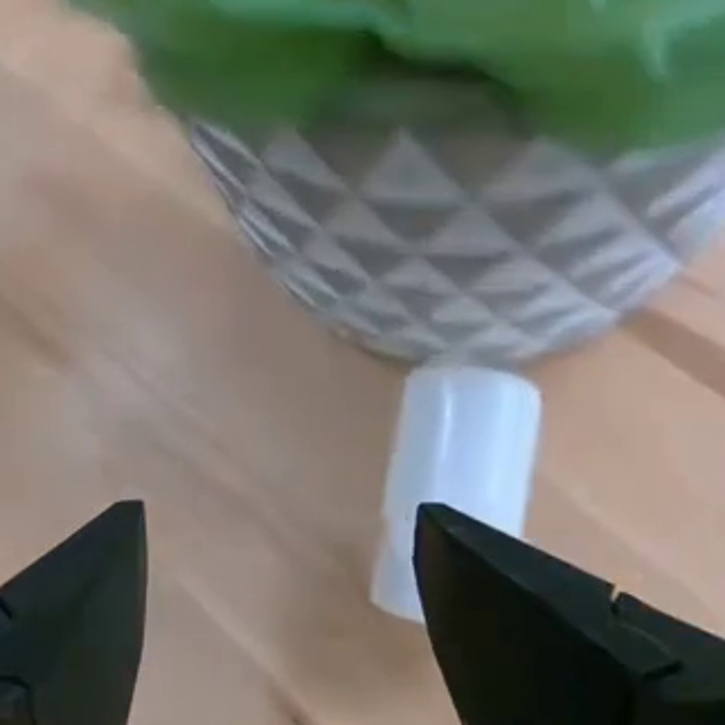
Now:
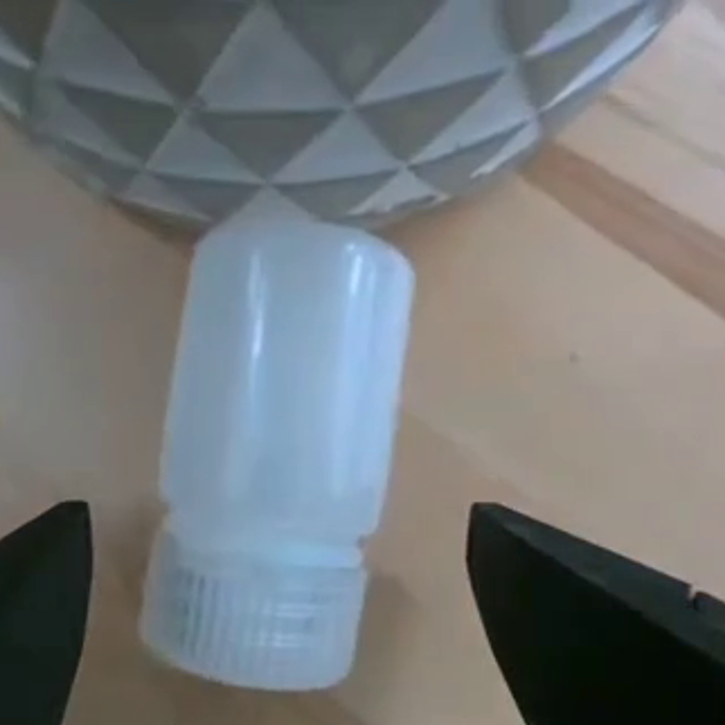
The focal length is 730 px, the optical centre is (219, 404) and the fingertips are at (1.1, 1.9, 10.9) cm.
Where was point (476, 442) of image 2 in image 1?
[593, 504]
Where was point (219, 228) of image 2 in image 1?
[431, 368]
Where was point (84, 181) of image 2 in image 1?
[336, 332]
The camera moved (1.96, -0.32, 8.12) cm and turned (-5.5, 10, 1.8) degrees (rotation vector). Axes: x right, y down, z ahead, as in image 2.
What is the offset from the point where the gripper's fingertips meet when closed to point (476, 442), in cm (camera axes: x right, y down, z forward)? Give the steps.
Same point in image 1: (593, 504)
Lens distortion: small, but there's too little parallax to triangulate reliably
Depth ≈ 12.2 cm
Right of the camera = (x - centre x) · depth / focal length = (476 - 219) · 12.2 / 730 = 4.3 cm
Down from the camera = (y - centre y) · depth / focal length = (442 - 404) · 12.2 / 730 = 0.6 cm
From the fingertips = (right, down, depth) - fingertips = (4.3, 0.6, 12.2) - (1.1, 1.9, 10.9) = (3.2, -1.3, 1.3) cm
Between the fingers? no
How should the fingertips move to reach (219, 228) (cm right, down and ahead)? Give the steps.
Same point in image 1: (431, 368)
Lens distortion: small
Without the rotation = (431, 368) rotated by (5.5, -10, -1.8) degrees = (297, 295)
Shift in x = 297 - 219 = 78 px
Pixels from centre = 297 - 219 = 78 px
Depth = (focal length · move right - pixels from centre · move ahead) / shift = (730 · 1.96 - 78 · 8.12) / 78 = (1430.8 - 633.36) / 78 = 797.44 / 78 = 10.2 cm
Right of the camera = (x - centre x) · depth / focal length = (219 - 219) · 10.2 / 730 = 0.0 cm
Down from the camera = (y - centre y) · depth / focal length = (228 - 404) · 10.2 / 730 = -2.5 cm
From the fingertips = (right, down, depth) - fingertips = (0.0, -2.5, 10.2) - (1.1, 1.9, 10.9) = (-1.1, -4.4, -0.7) cm
Between the fingers? no
